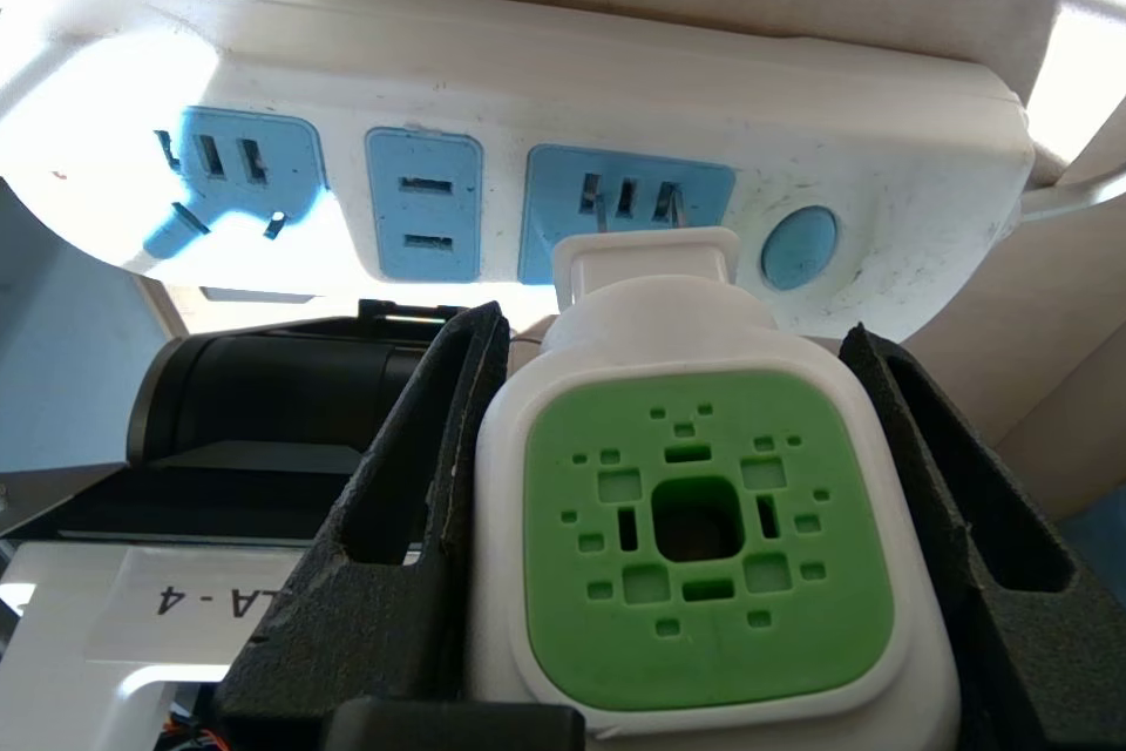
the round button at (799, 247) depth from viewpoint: 7.1 inches
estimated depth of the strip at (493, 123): 6.0 inches
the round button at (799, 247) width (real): 0.9 inches
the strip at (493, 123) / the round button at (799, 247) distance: 3.0 inches
